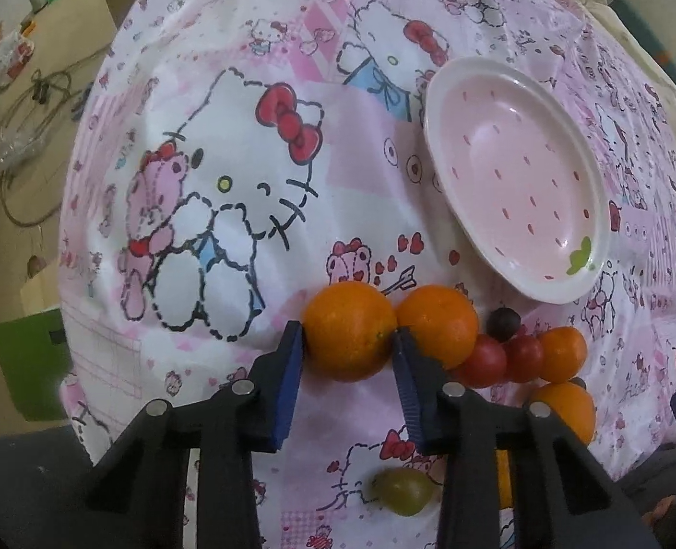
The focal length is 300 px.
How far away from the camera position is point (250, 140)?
12.8 cm

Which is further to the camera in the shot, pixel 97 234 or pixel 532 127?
pixel 532 127

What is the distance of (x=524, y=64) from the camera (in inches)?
8.29

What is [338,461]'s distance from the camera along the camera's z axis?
0.127m

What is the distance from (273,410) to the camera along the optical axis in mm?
74

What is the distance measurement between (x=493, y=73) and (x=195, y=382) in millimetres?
290

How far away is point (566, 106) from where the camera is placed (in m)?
0.219

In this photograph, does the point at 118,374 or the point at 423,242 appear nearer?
the point at 118,374

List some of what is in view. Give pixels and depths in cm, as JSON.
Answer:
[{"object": "orange", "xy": [348, 332], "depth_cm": 11.3}, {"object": "dark grape", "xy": [504, 322], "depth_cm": 15.4}, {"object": "green grape", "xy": [403, 493], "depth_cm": 11.9}]

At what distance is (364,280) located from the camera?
0.481 ft

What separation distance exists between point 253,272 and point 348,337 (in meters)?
0.050

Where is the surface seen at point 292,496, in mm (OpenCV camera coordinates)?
(-24, 114, 118)

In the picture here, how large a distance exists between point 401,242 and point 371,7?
20.4cm

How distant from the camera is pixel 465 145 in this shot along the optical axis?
180 millimetres

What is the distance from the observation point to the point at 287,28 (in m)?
0.136

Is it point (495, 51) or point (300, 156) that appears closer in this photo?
point (300, 156)

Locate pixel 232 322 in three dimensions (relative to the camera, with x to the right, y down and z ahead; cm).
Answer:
(-4.4, 2.0, 11.7)

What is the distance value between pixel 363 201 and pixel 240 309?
0.262 feet
